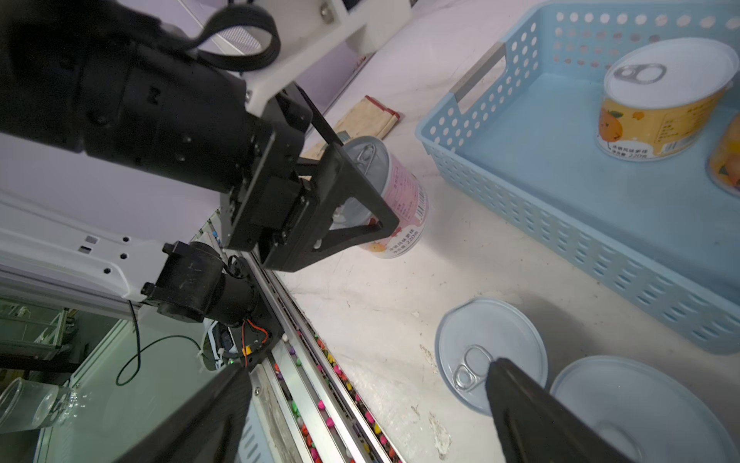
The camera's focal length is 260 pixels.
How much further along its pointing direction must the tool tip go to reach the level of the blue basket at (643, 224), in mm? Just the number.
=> 144
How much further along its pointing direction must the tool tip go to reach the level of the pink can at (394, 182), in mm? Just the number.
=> 110
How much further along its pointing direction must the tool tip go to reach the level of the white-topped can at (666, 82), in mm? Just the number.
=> 180
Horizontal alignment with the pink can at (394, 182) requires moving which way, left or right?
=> right
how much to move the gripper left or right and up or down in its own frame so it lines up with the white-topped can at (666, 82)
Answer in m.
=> 0.248 right / 0.091 up
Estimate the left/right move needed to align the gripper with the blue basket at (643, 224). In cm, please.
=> 24.3 right
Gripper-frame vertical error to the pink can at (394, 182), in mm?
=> 33 up
